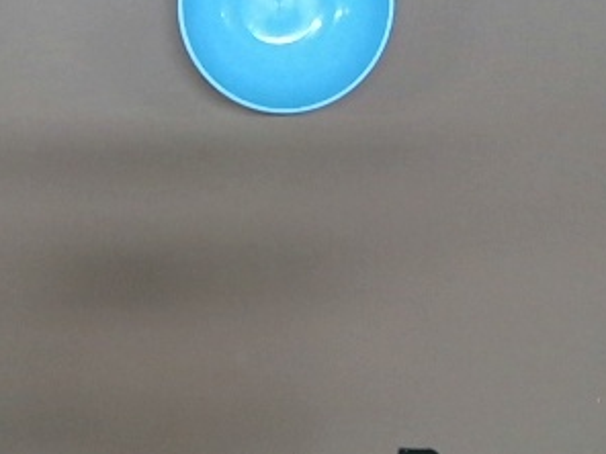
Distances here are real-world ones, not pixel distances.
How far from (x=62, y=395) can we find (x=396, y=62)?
351 mm

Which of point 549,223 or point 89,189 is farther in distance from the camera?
point 549,223

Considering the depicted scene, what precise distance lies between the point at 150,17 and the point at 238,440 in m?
0.331

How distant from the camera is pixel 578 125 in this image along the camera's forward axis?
592 millimetres

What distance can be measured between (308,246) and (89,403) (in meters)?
0.207

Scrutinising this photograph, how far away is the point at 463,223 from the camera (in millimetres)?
603

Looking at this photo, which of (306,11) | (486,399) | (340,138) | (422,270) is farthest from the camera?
(486,399)

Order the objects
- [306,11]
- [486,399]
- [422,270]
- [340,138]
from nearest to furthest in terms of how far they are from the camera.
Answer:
1. [306,11]
2. [340,138]
3. [422,270]
4. [486,399]

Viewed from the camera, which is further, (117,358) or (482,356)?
(482,356)

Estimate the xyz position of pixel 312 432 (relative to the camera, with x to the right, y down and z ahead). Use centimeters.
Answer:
(0.5, 16.0, 63.7)

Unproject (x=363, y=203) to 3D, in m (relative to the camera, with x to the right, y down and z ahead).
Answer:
(0.043, -0.018, 0.587)

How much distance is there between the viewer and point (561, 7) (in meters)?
0.566

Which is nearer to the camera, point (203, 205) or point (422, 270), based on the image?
point (203, 205)

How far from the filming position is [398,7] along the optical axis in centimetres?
55.0

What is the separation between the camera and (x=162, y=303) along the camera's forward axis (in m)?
0.588

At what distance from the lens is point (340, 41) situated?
522 mm

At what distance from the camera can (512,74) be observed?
57.5cm

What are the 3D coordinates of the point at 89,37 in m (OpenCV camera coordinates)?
(-0.147, -0.130, 0.525)

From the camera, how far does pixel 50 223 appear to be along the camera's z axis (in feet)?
1.834

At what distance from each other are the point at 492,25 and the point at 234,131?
19.5 cm

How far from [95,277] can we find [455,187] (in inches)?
10.69

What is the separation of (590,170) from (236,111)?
0.264 metres

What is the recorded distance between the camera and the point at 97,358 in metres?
0.594
